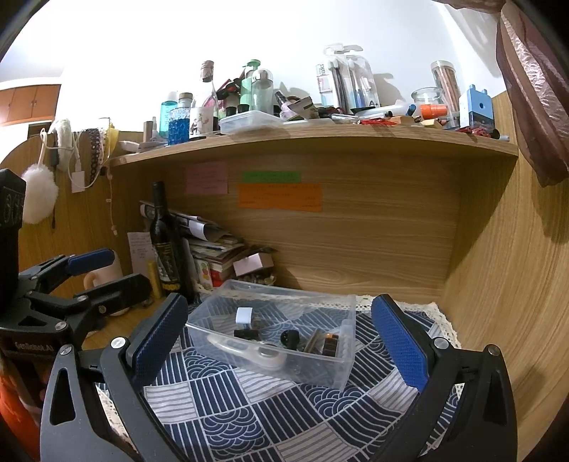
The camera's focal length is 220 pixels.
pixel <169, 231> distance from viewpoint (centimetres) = 42.6
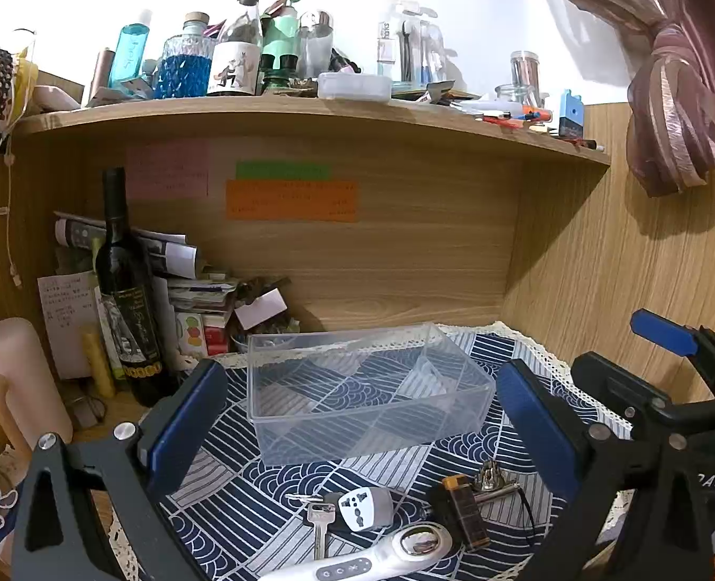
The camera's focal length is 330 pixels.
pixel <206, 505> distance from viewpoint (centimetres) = 22.2
